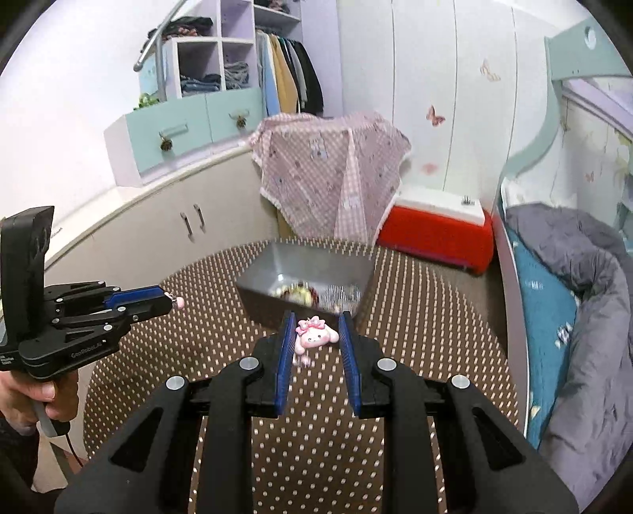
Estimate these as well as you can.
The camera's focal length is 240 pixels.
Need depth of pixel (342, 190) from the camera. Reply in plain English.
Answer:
Roughly 942 mm.
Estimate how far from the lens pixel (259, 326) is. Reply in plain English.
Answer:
297 mm from the camera.
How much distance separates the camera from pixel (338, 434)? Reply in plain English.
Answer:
The depth is 184 mm.
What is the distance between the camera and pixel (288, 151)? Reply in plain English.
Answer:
1019 mm from the camera.
